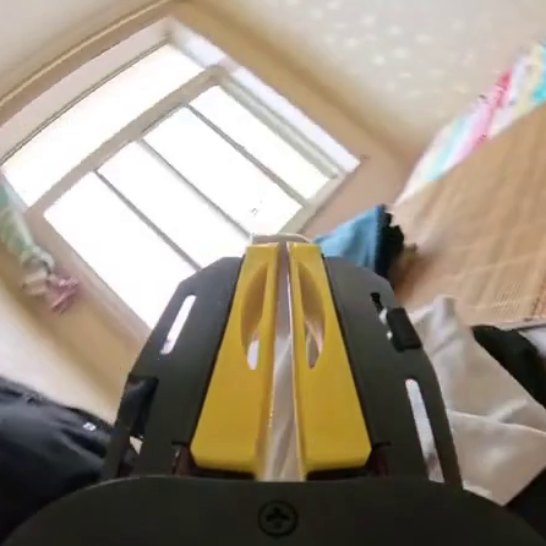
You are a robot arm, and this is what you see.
**Question:** How far apart are the point at (x=39, y=179) and the point at (x=100, y=224) in real space, point to point? Answer in a sentence.
**Answer:** The distance is about 0.72m.

**Question:** The point at (x=376, y=103) is how far from the point at (x=181, y=58)? Answer in a sentence.
**Answer:** That's roughly 1.84m.

**Question:** Are the camera and the point at (x=100, y=224) less than 5m apart? Write 1 for yes and 0 for no.
**Answer:** 1

**Question:** From where the camera is, is the point at (x=107, y=277) the more distant one compared to the point at (x=208, y=54)? Write 1 for yes and 0 for no.
**Answer:** 0

**Question:** Camera-to-point at (x=39, y=179) range? Answer in a sentence.
**Answer:** The camera is 2.29m from the point at (x=39, y=179).

**Question:** Checking: how far is the point at (x=175, y=185) from my camera right now? Tell me briefly.
**Answer:** 2.48m or so.

**Question:** Pick the nearer of the point at (x=376, y=103) and the point at (x=181, y=58). Answer in a sentence.
**Answer:** The nearer one is the point at (x=376, y=103).

